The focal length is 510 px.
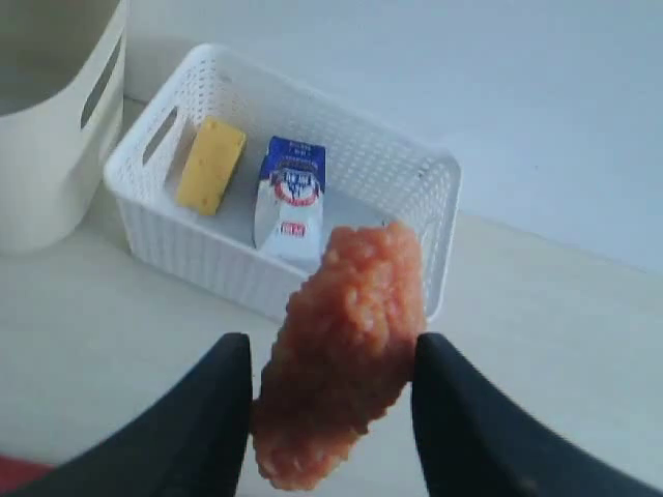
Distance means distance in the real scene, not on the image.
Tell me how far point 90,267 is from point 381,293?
0.995ft

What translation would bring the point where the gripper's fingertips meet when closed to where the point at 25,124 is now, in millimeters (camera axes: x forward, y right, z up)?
(127, -147, 83)

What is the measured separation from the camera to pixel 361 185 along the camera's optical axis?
1.423 ft

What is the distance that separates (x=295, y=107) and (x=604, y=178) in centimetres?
25.6

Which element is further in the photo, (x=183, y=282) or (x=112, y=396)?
(x=183, y=282)

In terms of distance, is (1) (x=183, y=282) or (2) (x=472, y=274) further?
(2) (x=472, y=274)

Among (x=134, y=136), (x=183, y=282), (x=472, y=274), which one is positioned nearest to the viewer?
(x=134, y=136)

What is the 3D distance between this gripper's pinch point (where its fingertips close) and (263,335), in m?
0.254

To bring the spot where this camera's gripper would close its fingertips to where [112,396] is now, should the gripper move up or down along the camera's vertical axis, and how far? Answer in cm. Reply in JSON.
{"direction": "down", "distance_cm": 7.0}

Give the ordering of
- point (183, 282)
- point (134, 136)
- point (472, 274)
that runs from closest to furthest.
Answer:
point (134, 136), point (183, 282), point (472, 274)

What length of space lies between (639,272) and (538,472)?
0.529 metres

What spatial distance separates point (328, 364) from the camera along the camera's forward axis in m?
0.101

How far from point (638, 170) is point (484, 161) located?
0.116 meters

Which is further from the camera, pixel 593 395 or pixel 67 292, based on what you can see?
pixel 593 395

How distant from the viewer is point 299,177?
1.252 feet

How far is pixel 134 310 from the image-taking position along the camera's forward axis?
34.8 cm

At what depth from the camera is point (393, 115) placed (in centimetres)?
40.3

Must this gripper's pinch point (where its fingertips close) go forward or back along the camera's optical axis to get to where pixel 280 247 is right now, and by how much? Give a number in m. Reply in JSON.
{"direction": "forward", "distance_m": 0.230}

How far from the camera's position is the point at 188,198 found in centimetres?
39.2

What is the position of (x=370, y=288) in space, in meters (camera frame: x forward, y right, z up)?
(0.106, 0.009, -0.012)

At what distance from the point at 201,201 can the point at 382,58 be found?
17.1cm

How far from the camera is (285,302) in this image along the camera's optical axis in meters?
0.343

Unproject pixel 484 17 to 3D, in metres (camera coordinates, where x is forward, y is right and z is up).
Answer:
(0.326, 0.098, 0.134)

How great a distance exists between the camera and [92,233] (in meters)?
0.367

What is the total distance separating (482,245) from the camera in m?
0.469

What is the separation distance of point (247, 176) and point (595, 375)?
336 millimetres

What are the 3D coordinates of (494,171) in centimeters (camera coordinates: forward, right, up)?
(43.2, 14.0, 4.8)
